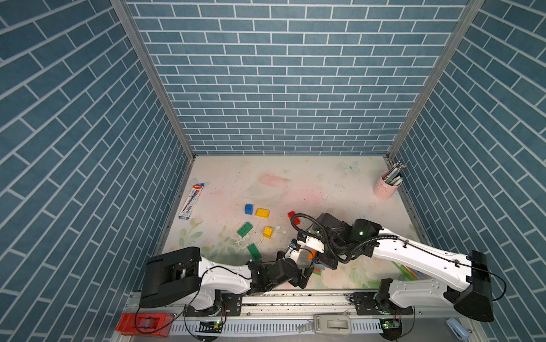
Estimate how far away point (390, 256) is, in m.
0.487
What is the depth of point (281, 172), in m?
1.154
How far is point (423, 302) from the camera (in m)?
0.554
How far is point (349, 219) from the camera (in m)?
0.974
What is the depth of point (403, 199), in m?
1.069
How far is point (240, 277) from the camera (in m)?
0.551
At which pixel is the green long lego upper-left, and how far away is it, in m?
(244, 229), 0.928 m
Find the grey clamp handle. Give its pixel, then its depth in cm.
(322, 324), 69.6 cm
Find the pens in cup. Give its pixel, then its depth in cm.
(393, 177), 98.7 cm
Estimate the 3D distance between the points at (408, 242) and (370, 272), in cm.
44.2
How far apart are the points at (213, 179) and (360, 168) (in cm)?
81.9
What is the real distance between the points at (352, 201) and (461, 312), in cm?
60.4
